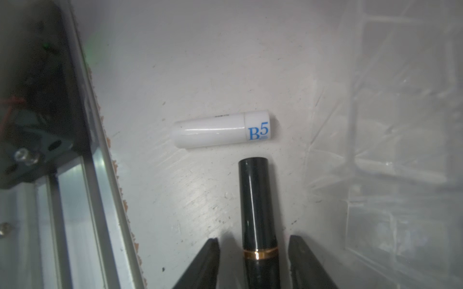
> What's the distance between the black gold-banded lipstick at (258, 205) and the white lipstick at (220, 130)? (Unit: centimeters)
My estimate is 5.1 cm.
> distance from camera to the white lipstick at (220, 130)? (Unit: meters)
Its depth is about 0.108 m.
